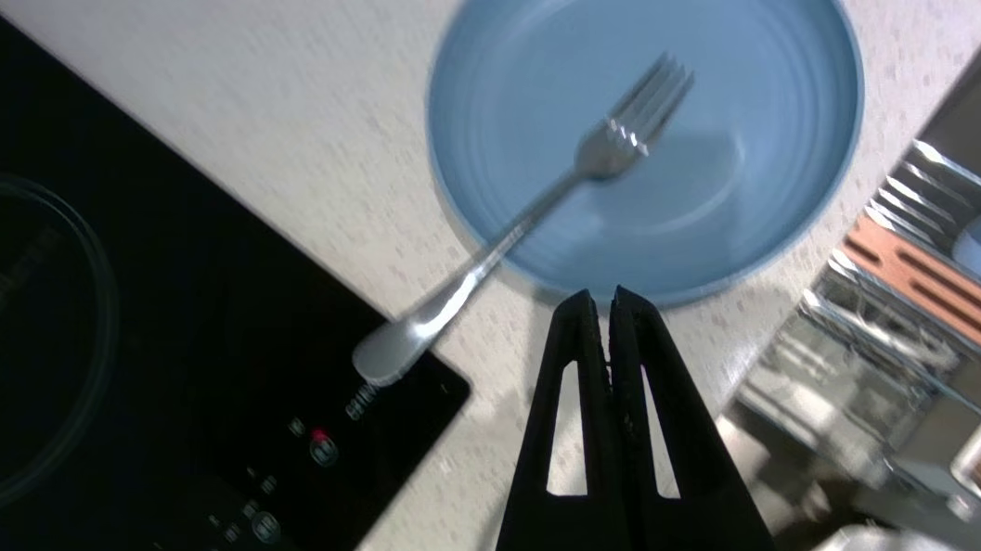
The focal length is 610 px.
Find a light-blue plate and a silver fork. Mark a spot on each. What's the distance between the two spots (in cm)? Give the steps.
Light-blue plate: at (717, 161), depth: about 28.6 cm
Silver fork: at (545, 209), depth: about 28.4 cm
Offset in the image plane: about 8.5 cm
Depth offset = 28.6 - 28.4 = 0.2 cm
Total distance = sqrt(offset in the image plane^2 + depth offset^2) = sqrt(8.5^2 + 0.2^2) = 8.5 cm
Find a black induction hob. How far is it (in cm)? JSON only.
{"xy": [136, 390], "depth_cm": 31.0}
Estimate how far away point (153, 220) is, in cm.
32.4
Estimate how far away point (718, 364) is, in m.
0.273
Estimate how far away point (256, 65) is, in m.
0.332
